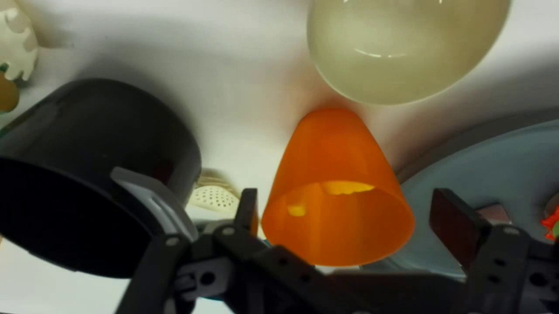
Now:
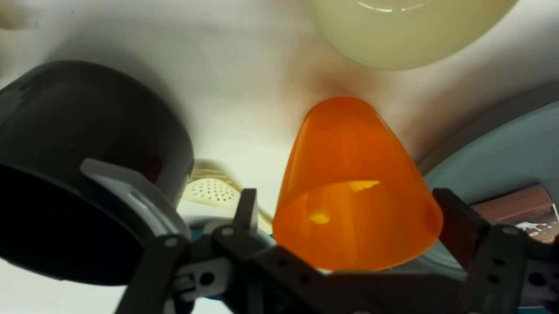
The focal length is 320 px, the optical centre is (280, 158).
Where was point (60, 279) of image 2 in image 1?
[74, 270]
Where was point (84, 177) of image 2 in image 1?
[113, 182]
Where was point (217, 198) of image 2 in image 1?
[218, 203]
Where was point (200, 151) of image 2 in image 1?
[206, 161]
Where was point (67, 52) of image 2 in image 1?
[96, 70]
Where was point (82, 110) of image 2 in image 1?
[110, 124]
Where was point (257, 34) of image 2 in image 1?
[263, 64]
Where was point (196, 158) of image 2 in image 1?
[203, 166]
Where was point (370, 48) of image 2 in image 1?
[357, 85]
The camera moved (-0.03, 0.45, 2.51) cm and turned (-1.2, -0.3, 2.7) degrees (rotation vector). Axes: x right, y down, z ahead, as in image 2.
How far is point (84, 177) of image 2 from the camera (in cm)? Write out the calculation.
Same point in image 1: (113, 182)
Lens distortion: small
Corrected for the turn = (113, 182) rotated by (1.2, 0.3, -2.7) degrees = (117, 183)
Disparity in x = 117 - 84 = 33 px
Pixels from centre = 117 - 280 = -163 px
Depth = (focal length * move right - pixels from centre * move ahead) / disparity = (320 * (-0.03) - (-163) * 2.51) / 33 = (-9.6 - (-409.13)) / 33 = 399.53 / 33 = 12.1 cm
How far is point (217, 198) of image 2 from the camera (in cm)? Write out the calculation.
Same point in image 1: (218, 203)
Lens distortion: small
Corrected for the turn = (218, 203) rotated by (1.2, 0.3, -2.7) degrees = (222, 199)
Disparity in x = 222 - 217 = 5 px, too small to triangulate
Depth: about 25.6 cm
